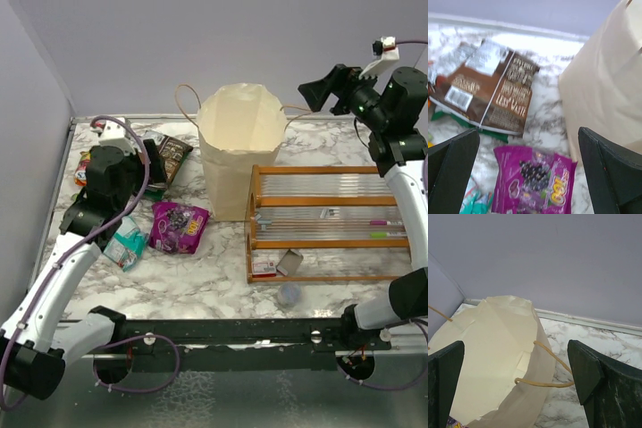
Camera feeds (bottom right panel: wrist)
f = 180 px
How far does the spot at pixel 503,275 lie from the point of view of this shot, in mm? No need to be exact. Digits only.
656
How far does the bag at pixel 492,361 lie from the point of view of this shot, in mm? No need to be exact. Digits only.
462
How far does the spot at pixel 512,305 lie from the point of view of this shot, in mm? No need to be exact. Digits only.
374
How far does the spot at pixel 620,369 lie from the point of view of this shot, in mm? No need to be exact. Digits only.
86
How far does the spot at pixel 628,390 lie from the point of view of this shot, in mm? No need to be exact. Digits only.
69
How far does the spot at pixel 516,291 lie from the point of view of this shot, in mm? No need to be exact. Digits only.
708
Let me know how far beyond the spot at pixel 529,227 the spot at pixel 495,257 sits along the viewing direction. (in mm) No need to be exact. Digits only.
148
